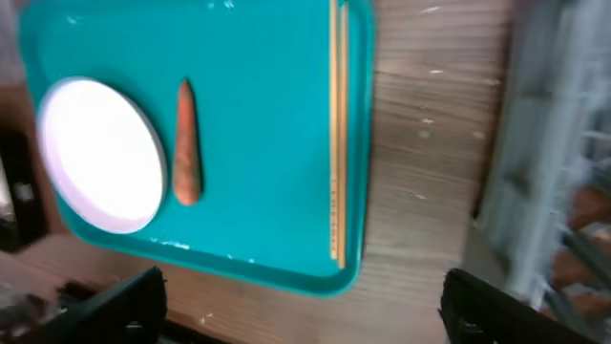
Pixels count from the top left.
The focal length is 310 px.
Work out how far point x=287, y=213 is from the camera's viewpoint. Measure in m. 0.324 m.
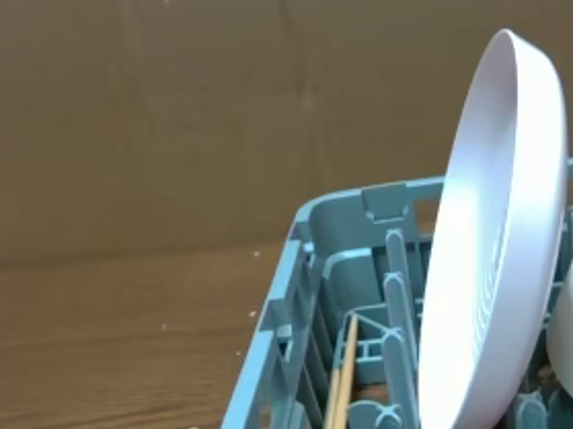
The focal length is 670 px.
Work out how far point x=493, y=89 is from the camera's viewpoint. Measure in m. 0.320 m.
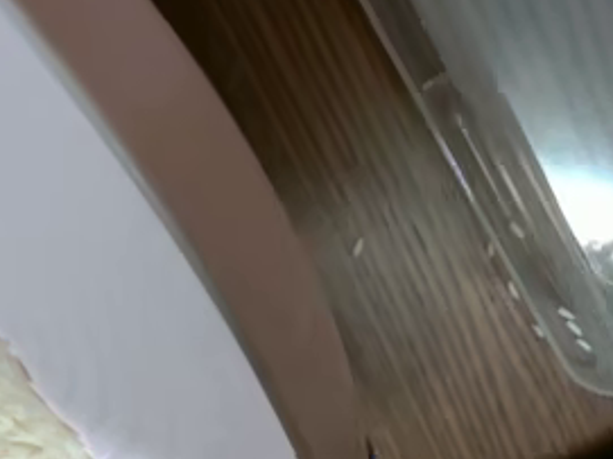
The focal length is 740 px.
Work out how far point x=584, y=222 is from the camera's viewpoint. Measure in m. 0.219 m.
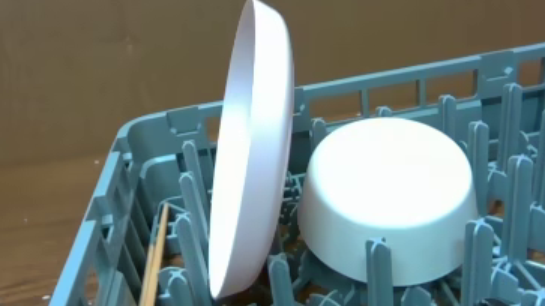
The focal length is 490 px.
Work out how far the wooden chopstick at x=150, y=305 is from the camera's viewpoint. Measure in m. 0.323 m.
